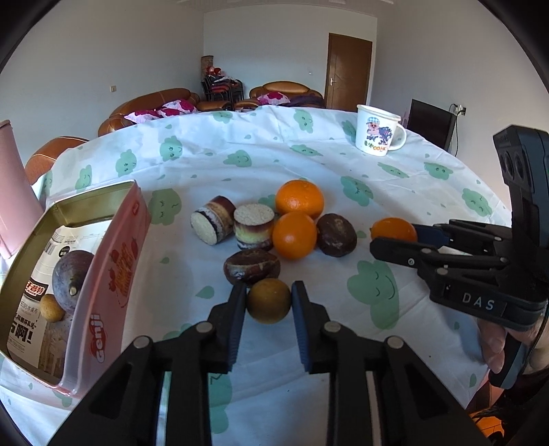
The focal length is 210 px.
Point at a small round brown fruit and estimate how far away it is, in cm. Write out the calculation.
Pixel: (269, 297)
Endpoints: (268, 278), (268, 324)
Apparent size = 324 - 278 = 46 px
True size ≈ 2.6 cm
Distance = focal length × true size / apparent size = 210 × 2.6 / 46 = 11.9 cm
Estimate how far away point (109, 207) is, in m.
0.194
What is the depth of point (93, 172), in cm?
27.9
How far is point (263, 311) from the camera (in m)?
0.108
